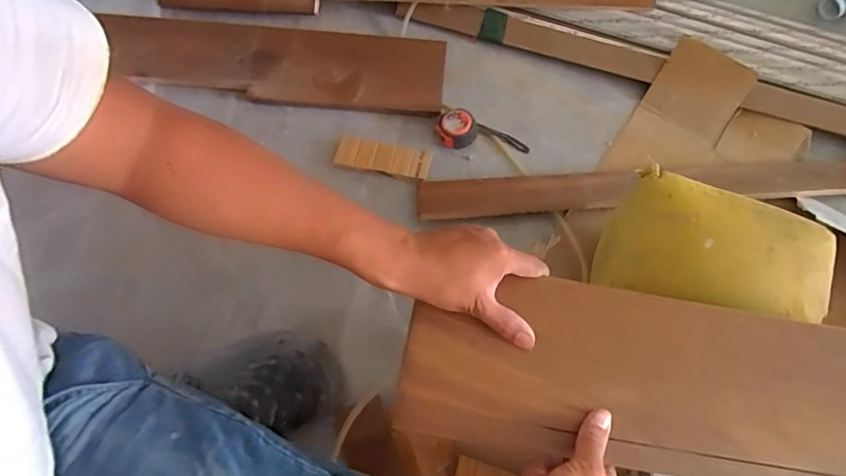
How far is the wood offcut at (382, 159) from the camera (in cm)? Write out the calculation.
Edge pixels: (335, 150), (429, 167)
Actual size ≈ 16.1 cm
Size in the image = √((429 − 335)² + (167 − 150)²) = 96 px
Focal length ≈ 520 px
Distance = focal length × actual size / size in the image = 520 × 16.1 / 96 = 87.2 cm
